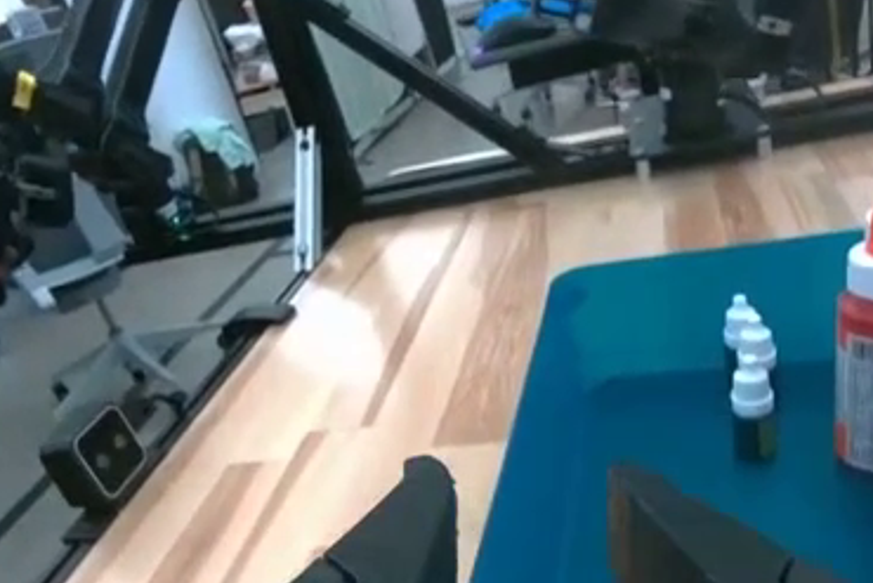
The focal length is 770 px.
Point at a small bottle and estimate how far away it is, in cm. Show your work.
Position in the image: (751, 397)
Edge pixels: (748, 354), (757, 460)
Size in the image = sqrt((757 - 748)^2 + (460 - 354)^2) = 106 px
Physical size: about 4.9 cm
Depth = focal length * physical size / size in the image = 770 * 4.9 / 106 = 35.6 cm
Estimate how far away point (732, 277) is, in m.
0.398
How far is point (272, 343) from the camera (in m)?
0.603
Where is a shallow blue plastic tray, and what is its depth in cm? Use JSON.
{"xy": [626, 390], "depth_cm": 42.7}
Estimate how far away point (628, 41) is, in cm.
49.3
